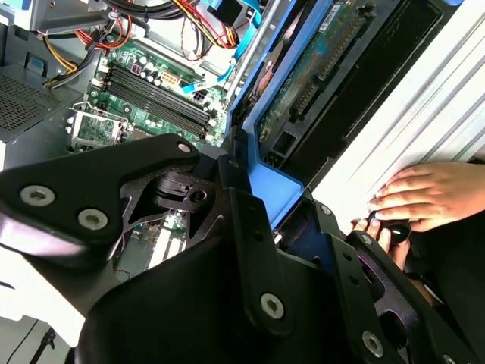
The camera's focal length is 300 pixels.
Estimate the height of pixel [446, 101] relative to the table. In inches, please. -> It's 0.0 inches up.
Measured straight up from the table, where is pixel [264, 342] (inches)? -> Its height is 14.2 inches.
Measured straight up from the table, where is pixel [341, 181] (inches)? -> Its height is 0.0 inches.
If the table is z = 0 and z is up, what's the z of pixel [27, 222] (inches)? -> It's 13.7 inches up.
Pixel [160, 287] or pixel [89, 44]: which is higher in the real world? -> It's pixel [160, 287].
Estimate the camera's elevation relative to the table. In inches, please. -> The camera is at 15.5 inches.
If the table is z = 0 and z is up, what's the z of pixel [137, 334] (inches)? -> It's 14.3 inches up.
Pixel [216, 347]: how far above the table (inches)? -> Its height is 14.2 inches.
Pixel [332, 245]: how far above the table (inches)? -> It's 12.6 inches up.
